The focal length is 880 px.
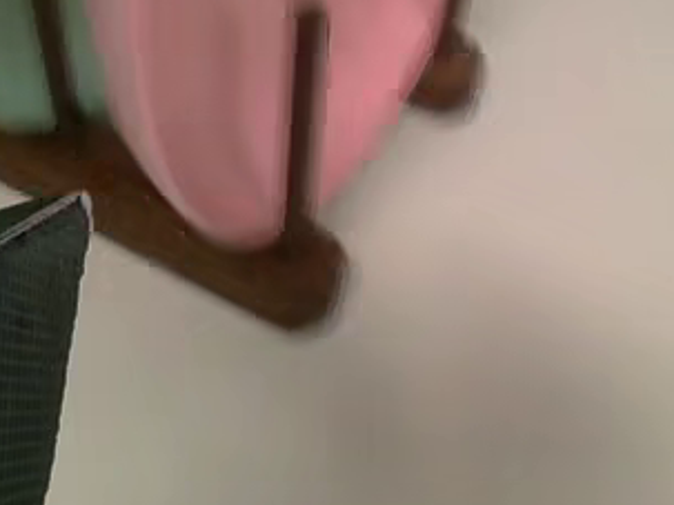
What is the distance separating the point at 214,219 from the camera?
19.5cm

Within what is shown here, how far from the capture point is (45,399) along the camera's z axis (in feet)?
0.29

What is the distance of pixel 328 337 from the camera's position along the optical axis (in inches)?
8.65

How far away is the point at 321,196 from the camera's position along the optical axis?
0.794ft

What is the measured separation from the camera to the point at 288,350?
0.22 metres

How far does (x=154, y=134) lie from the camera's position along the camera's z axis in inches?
6.13

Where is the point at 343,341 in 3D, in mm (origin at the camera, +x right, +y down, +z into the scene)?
(2, 21, 219)

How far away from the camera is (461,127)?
0.27 m

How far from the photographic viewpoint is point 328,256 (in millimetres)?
221

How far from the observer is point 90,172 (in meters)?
0.24

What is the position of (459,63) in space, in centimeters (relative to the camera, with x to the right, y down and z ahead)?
(3.9, -6.0, 27.4)
